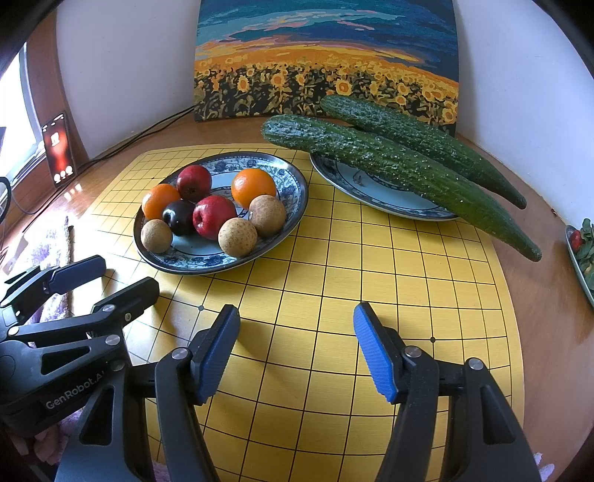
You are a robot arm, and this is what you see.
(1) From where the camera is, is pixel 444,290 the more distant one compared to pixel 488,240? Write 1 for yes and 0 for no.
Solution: 0
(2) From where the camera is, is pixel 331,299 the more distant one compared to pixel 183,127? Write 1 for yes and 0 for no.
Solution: 0
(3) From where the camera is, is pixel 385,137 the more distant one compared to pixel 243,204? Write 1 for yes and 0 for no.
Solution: 1
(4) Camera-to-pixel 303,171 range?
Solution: Around 21.9 centimeters
